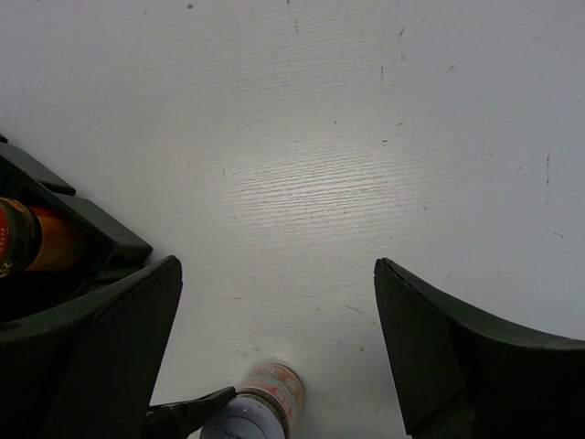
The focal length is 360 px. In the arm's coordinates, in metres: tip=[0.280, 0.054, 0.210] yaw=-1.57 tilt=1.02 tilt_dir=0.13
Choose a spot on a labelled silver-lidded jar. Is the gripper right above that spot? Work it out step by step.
Labelled silver-lidded jar: at (267, 407)
Going straight down, the gripper lands at: (331, 267)
Offset right in the picture ≈ -0.040 m
Offset up in the picture ≈ -0.105 m
Picture right, in the arm's axes = (cos(yaw), sin(yaw)) = (cos(-1.57), sin(-1.57)) = (0.001, -1.000)
Picture up, in the arm's axes = (-sin(yaw), cos(yaw)) = (1.000, 0.001)
Move = offset right · picture right + offset up · picture up = -0.040 · (0.001, -1.000) + (-0.105) · (1.000, 0.001) = (-0.105, 0.040) m
Goal = tip + move = (0.280, 0.054) + (-0.105, 0.040) = (0.175, 0.094) m
Distance to move = √((-0.105)² + 0.040²) = 0.112 m
Lined up (within 0.02 m)? 0.112 ≥ 0.02, so no
